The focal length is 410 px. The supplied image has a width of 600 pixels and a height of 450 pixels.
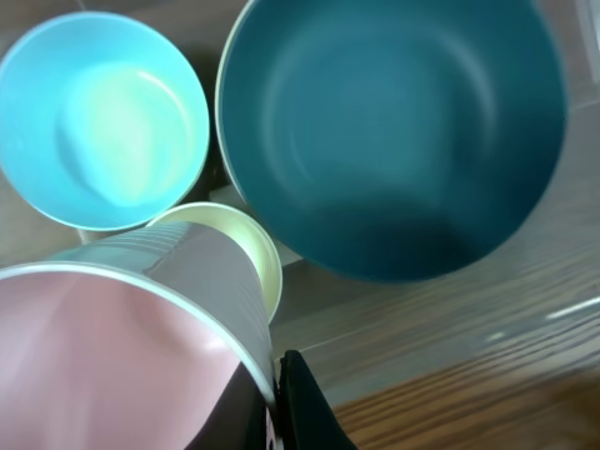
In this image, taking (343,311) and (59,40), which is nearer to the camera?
(59,40)

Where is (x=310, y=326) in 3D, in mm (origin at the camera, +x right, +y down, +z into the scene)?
(8, 79, 316)

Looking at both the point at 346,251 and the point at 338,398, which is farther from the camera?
the point at 338,398

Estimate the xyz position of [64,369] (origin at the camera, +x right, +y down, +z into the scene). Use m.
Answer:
(-0.071, 0.044, 0.118)

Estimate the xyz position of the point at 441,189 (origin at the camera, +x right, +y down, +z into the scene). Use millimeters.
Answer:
(98, -25, 287)

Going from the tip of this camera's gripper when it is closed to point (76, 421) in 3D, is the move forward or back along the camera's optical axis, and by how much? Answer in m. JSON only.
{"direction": "forward", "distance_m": 0.020}

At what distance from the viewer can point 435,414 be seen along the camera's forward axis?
0.338 metres

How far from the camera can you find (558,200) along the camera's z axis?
0.338 m

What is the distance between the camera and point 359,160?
28.5 centimetres

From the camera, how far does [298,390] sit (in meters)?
0.072

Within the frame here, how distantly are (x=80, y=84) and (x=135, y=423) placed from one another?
0.717ft

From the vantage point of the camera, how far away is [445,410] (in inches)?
13.35

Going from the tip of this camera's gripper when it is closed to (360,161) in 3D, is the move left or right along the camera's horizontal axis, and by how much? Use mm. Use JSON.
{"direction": "right", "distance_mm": 48}

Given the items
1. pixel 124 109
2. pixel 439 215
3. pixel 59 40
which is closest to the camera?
pixel 59 40

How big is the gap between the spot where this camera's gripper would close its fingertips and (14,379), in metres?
0.071

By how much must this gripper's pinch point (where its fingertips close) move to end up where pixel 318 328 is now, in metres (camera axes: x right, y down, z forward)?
(0.020, 0.046, 0.223)

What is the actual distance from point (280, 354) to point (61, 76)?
0.244m

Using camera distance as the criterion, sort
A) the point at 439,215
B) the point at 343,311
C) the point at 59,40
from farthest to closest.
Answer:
the point at 343,311
the point at 439,215
the point at 59,40

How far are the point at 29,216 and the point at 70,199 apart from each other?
0.205 ft

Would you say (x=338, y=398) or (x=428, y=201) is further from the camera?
(x=338, y=398)

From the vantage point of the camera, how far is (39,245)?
28.2 centimetres

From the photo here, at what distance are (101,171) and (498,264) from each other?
1.010ft

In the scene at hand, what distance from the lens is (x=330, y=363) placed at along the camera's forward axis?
32.1cm

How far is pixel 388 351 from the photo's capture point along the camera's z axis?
328 mm

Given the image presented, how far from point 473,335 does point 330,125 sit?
0.207m

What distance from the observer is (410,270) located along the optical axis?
0.806 ft

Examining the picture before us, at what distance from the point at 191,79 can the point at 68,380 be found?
172 mm
